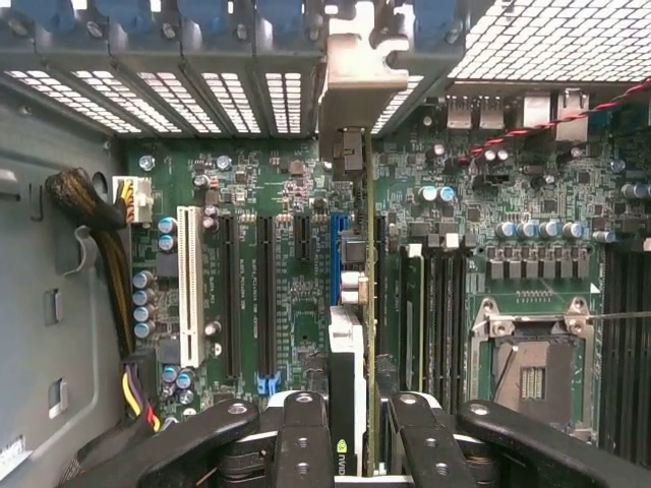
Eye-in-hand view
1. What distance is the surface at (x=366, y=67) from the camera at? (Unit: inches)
4.5
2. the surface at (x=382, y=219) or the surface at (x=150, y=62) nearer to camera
surface at (x=150, y=62)
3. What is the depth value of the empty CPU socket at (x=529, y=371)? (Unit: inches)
9.4
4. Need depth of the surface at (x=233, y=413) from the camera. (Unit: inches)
3.9
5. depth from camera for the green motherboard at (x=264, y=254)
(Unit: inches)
8.7
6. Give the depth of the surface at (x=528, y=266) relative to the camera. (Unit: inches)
9.0
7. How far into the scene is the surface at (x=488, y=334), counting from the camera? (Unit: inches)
9.2
